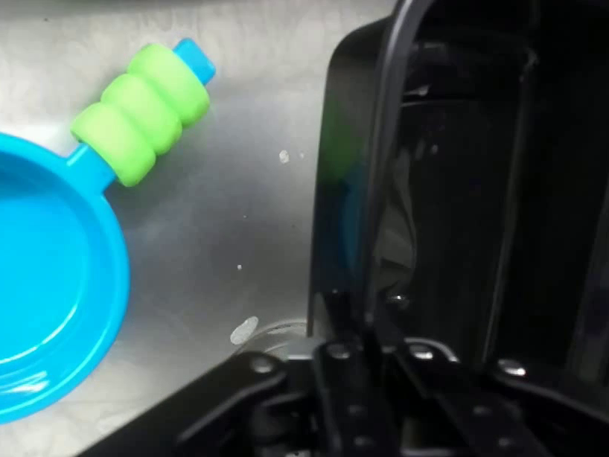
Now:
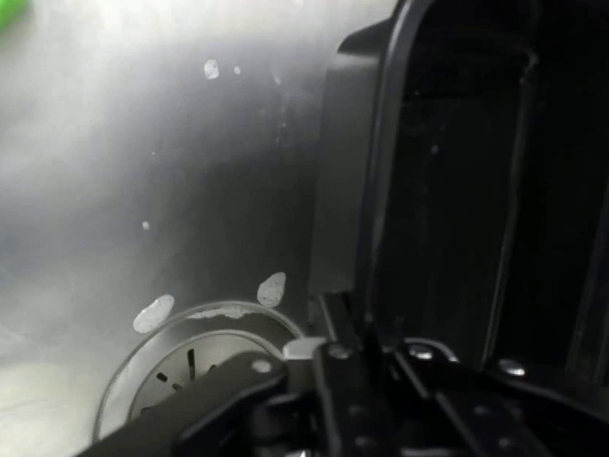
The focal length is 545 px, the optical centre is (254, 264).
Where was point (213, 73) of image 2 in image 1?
[284, 157]
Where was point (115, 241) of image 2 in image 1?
[218, 278]
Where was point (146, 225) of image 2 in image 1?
[239, 266]
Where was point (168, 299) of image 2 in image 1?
[254, 319]
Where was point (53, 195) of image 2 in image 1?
[179, 248]
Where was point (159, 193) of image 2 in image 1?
[248, 243]
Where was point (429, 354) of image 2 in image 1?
on the gripper
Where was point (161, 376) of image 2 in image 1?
hidden
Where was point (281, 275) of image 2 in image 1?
hidden
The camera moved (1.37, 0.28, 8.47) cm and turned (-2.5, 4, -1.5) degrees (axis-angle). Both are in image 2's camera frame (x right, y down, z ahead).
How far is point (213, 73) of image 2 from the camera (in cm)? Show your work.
Match in image 1: (284, 157)
Lens distortion: small
Corrected for the turn = (284, 157) rotated by (2.5, -4, 1.5) degrees = (249, 133)
Parallax in y = 133 − 73 = 60 px
Pixels from centre = 133 − 264 = -131 px
Depth = (focal length × move down − pixels from centre × move ahead) / parallax = (545 × 0.28 − (-131) × 8.47) / 60 = (152.6 − (-1109.57)) / 60 = 1262.17 / 60 = 21.0 cm
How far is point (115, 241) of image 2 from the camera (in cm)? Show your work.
Match in image 1: (218, 278)
Lens distortion: small
Corrected for the turn = (218, 278) rotated by (2.5, -4, 1.5) degrees = (180, 253)
Parallax in x = 180 − 115 = 65 px
Pixels from centre = 180 − 254 = -74 px
Depth = (focal length × move right − pixels from centre × move ahead) / parallax = (545 × 1.37 − (-74) × 8.47) / 65 = (746.65 − (-626.78)) / 65 = 1373.43 / 65 = 21.1 cm
